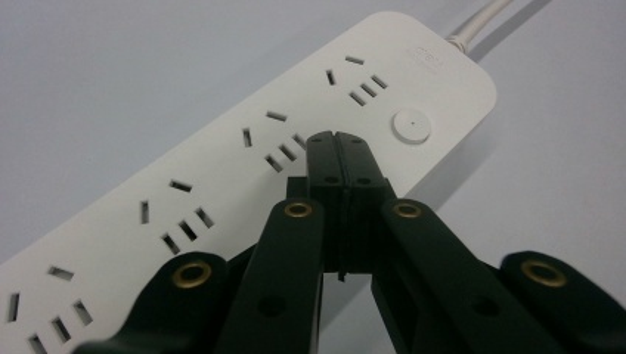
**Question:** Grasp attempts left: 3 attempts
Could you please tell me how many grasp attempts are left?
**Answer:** 3 attempts

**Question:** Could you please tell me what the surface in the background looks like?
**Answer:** It is a plain, smooth, light grey surface.

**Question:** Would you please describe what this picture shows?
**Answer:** The picture shows a black gripper with closed jaws in front of a white power strip with several sockets and a round button, lying on a plain light grey surface.

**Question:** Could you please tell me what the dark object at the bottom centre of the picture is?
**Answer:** It is a black robotic gripper with its jaws closed together.

**Question:** What distance is the point at [343, 133] from the camera at? Use a full sentence.
**Answer:** The distance between the lens and the point at [343, 133] is 11.7 centimeters.

**Question:** Find the distance between the strip near [222, 170] and the camera. Use a full sentence.
**Answer:** The strip near [222, 170] has a depth from the camera of 11.0 centimeters.

**Question:** Is the separation between the point at [25, 210] and the camera under 23 centimeters?
**Answer:** Yes

